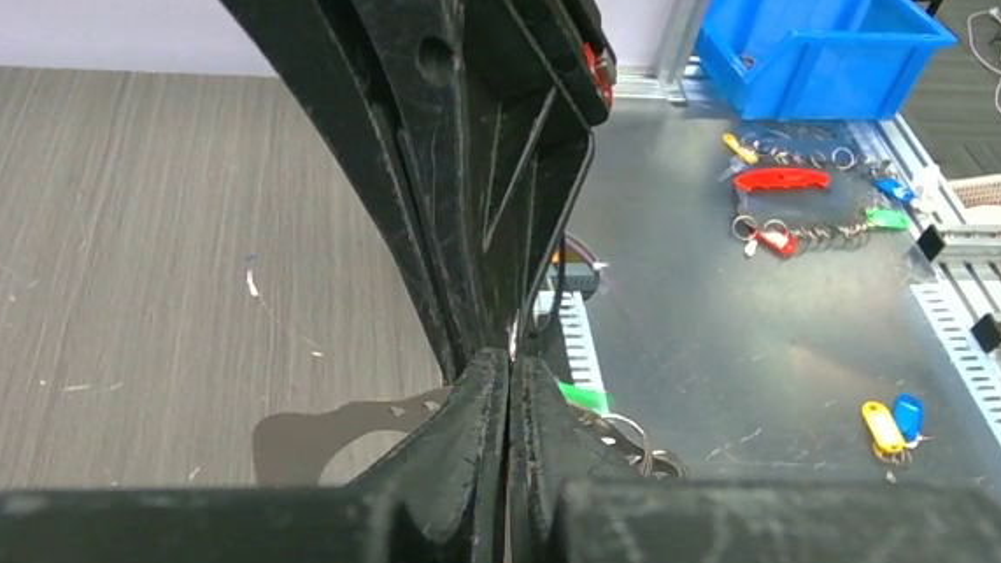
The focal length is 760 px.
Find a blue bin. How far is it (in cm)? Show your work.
Location: (819, 42)
Endpoints: (696, 46), (945, 46)
Apparent size = 945 - 696 = 249 px
Real size ~ 27.1 cm
Depth = focal length * real size / apparent size = 760 * 27.1 / 249 = 82.7 cm
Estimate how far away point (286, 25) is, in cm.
16.1
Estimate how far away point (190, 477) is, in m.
0.518
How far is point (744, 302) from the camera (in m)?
0.697
